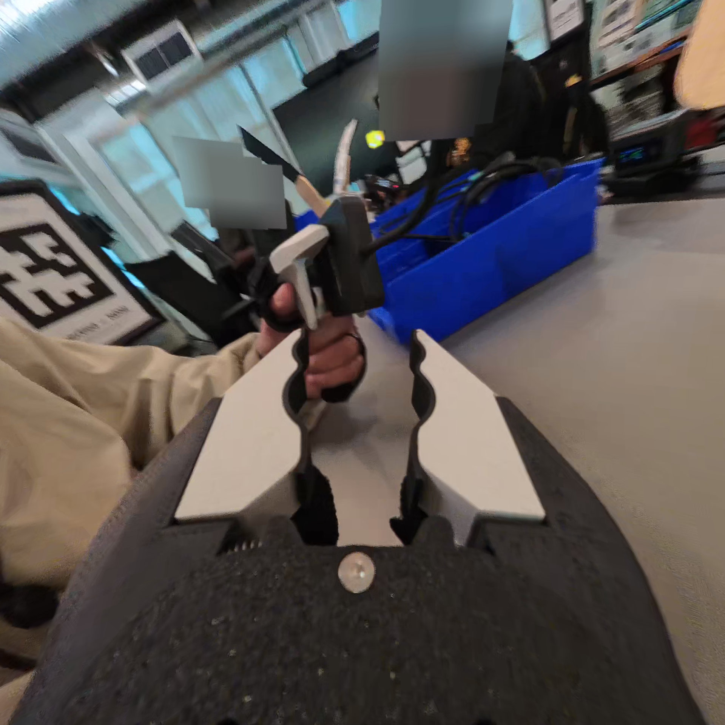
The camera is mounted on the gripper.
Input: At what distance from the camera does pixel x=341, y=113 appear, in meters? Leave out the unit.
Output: 3.224
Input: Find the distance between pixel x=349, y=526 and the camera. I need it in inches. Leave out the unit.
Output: 9.3
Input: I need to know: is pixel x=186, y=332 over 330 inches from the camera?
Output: No.
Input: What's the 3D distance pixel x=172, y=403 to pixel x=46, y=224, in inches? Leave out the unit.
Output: 18.8
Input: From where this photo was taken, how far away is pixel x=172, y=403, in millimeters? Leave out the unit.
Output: 363
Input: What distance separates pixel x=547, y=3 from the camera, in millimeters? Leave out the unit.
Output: 770
